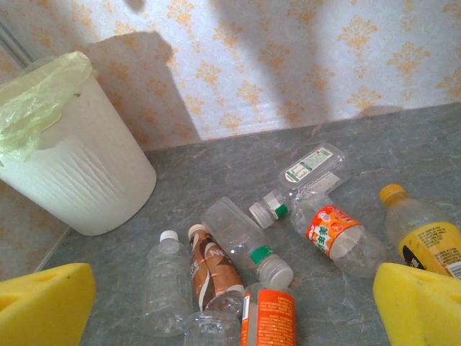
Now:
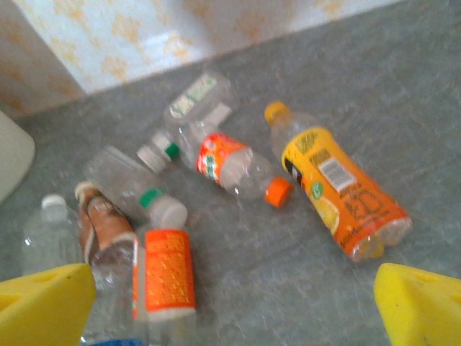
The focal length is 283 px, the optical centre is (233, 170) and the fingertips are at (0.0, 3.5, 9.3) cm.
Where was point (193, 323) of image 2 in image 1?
out of view
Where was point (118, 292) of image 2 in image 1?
[224, 338]
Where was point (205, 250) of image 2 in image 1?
[306, 318]
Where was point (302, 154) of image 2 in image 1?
[427, 247]
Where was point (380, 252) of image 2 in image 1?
out of view
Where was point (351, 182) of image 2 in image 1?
out of view
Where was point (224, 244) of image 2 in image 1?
[326, 317]
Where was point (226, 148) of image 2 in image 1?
[341, 223]
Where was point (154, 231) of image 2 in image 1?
[267, 291]
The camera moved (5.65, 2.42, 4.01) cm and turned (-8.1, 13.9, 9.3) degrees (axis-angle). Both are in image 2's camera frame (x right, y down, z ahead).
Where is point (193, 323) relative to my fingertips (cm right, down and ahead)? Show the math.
Match in image 1: out of view, so can't triangulate
Estimated depth ≈ 26.5 cm
Right of the camera ≈ -3.8 cm
Down from the camera ≈ 14.5 cm
Offset = (right, down, depth) − fingertips = (-3.8, 14.5, 26.5) − (0.0, 3.5, 9.3) = (-3.8, 11.0, 17.2) cm
Between the fingers? no
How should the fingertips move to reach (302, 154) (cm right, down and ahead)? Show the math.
Match in image 1: (427, 247)
Lens distortion: small
Without the rotation = (427, 247) rotated by (8.1, -13.9, -9.3) degrees = (342, 176)
Disparity in x = 342 − 302 = 40 px
Pixels from centre = 342 − 233 = 109 px
Depth = (focal length × move right − pixels from centre × move ahead) ÷ disparity = (283 × 5.65 − 109 × 4.01) ÷ 40 = (1598.95 − 437.09) ÷ 40 = 1161.86 ÷ 40 = 29.0 cm
Right of the camera = (x − centre x) × depth ÷ focal length = (302 − 233) × 29.0 ÷ 283 = 7.1 cm
Down from the camera = (y − centre y) × depth ÷ focal length = (154 − 170) × 29.0 ÷ 283 = -1.6 cm
Offset = (right, down, depth) − fingertips = (7.1, -1.6, 29.0) − (0.0, 3.5, 9.3) = (7.1, -5.1, 19.7) cm
Between the fingers? no
